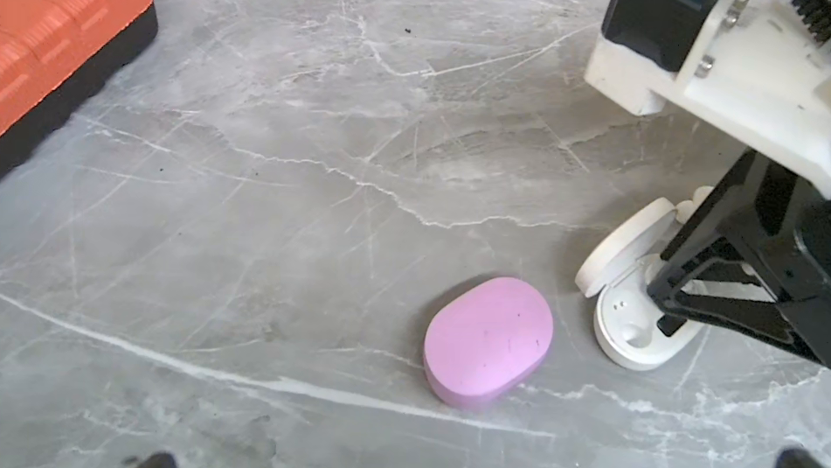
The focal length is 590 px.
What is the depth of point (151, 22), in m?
0.36
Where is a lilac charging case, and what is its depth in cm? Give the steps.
Pixel: (490, 330)
Opposite edges: (428, 380), (546, 301)
Size in pixels = sqrt((546 - 428)**2 + (380 - 301)**2) = 142 px
Real size ~ 6.0 cm
Depth = focal length * real size / size in pixels = 590 * 6.0 / 142 = 24.9 cm
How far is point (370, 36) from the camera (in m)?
0.39
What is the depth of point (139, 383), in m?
0.25
